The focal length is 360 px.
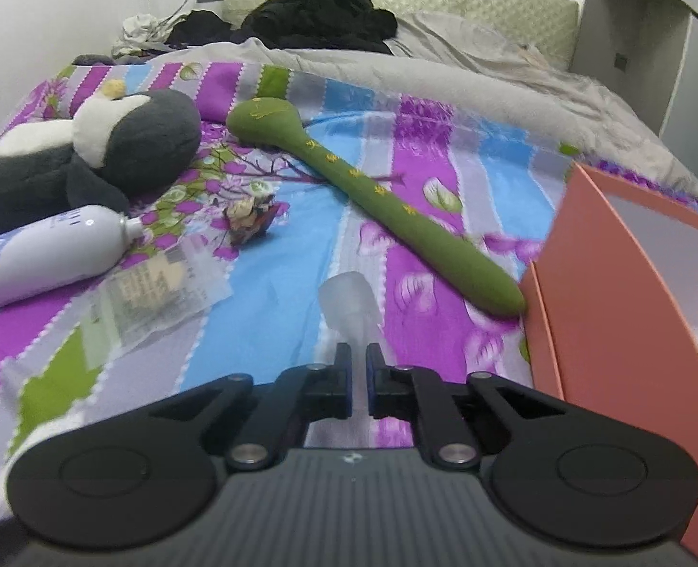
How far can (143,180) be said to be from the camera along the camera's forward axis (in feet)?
0.94

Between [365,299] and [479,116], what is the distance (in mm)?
425

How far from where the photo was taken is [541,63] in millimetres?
808

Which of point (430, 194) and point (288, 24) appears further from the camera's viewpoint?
point (288, 24)

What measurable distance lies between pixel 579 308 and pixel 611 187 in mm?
101

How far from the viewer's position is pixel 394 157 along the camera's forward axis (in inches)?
15.64

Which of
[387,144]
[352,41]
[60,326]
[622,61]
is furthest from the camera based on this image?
[622,61]

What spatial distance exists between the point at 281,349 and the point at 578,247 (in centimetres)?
18.7

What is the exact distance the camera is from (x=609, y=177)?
18.8 cm

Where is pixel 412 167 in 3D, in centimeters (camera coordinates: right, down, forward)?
(7.2, -13.2, 38.4)

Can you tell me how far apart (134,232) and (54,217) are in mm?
76

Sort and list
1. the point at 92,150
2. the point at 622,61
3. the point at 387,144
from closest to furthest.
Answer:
the point at 92,150
the point at 387,144
the point at 622,61

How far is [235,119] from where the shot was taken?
1.349 ft

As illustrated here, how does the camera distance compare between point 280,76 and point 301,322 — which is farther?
point 280,76

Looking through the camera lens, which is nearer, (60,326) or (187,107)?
(60,326)

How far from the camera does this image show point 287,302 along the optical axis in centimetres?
23.5

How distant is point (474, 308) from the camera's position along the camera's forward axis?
249 millimetres

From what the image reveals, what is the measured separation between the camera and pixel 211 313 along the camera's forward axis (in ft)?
0.72

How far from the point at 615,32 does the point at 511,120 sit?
1761 mm

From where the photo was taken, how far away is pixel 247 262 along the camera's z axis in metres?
0.26

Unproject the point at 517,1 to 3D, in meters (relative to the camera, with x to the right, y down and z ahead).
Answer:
(0.806, -1.340, 1.152)

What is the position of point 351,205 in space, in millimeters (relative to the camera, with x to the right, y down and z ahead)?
(2, -72, 326)

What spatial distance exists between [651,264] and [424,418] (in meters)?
0.12
